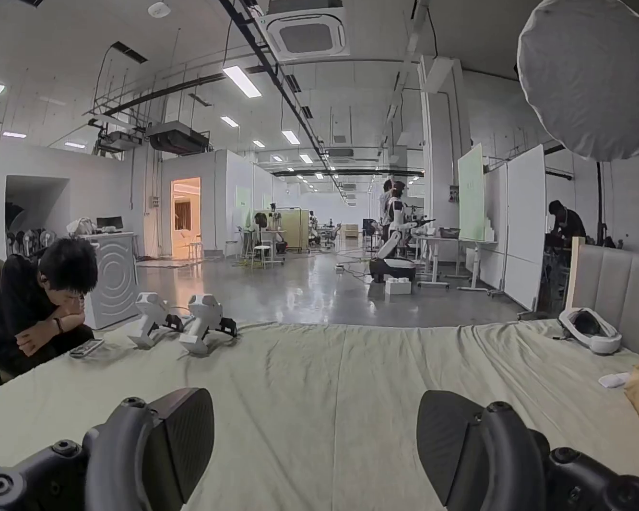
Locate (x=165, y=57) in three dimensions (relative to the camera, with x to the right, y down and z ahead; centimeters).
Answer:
(-311.5, -413.1, 407.7)

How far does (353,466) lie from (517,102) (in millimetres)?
8438

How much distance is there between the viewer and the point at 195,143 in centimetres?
624.6

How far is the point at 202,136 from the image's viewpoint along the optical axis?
252.00 inches

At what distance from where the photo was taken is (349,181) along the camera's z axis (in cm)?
705.2

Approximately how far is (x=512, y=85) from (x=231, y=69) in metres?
6.751

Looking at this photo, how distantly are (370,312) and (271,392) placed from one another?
2.297 metres

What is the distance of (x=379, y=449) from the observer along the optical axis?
0.382m

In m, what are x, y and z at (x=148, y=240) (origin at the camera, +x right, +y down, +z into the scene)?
(-4.488, -0.449, 6.273)

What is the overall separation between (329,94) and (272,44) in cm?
397.3

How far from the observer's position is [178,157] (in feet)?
21.803

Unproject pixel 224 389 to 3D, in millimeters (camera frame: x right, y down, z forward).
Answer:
(-221, 311, 559)

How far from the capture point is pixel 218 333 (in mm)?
909

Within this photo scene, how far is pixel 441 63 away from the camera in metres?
3.289

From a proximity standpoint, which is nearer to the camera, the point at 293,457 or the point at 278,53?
the point at 293,457

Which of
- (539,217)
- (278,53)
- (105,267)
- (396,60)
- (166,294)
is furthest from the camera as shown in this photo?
(396,60)

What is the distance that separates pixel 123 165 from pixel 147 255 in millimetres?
2566

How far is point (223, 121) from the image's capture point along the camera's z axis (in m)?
6.730

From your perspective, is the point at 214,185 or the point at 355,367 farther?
the point at 214,185

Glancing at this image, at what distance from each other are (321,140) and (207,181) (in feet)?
11.155

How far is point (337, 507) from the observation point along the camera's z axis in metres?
0.264

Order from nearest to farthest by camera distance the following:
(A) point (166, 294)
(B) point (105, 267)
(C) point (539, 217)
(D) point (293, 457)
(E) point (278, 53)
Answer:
(D) point (293, 457)
(B) point (105, 267)
(C) point (539, 217)
(E) point (278, 53)
(A) point (166, 294)

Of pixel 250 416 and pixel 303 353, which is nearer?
pixel 250 416
